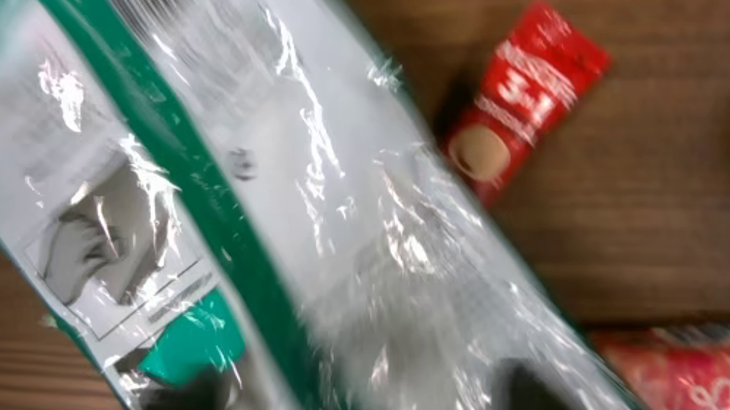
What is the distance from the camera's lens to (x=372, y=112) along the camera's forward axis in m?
0.144

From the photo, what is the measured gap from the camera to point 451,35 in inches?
6.75

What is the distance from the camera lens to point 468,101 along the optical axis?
17.2 cm

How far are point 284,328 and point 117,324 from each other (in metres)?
0.056

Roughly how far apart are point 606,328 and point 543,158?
0.218ft

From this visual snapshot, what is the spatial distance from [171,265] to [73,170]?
0.046m

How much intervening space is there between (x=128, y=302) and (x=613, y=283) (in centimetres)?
16.7

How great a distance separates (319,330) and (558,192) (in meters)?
0.097

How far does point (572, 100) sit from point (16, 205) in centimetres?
19.1

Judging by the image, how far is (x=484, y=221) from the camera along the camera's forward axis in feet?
0.486

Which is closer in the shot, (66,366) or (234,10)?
(234,10)

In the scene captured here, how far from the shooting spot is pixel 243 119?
145mm

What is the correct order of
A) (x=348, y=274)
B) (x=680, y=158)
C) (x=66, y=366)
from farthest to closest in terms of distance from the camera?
1. (x=66, y=366)
2. (x=680, y=158)
3. (x=348, y=274)

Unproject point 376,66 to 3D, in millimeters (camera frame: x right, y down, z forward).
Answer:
(4, -43, 149)

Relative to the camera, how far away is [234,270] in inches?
5.64

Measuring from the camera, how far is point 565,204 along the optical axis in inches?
6.70

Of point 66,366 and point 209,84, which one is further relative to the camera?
point 66,366

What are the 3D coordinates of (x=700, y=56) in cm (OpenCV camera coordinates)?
(11.3, -5.0, 16.0)

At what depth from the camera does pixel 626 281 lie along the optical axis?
0.169 m

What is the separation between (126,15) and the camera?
0.153 meters

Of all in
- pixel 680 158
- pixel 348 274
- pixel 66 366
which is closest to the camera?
pixel 348 274

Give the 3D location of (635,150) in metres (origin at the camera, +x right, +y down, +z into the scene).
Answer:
(0.094, -0.019, 0.165)
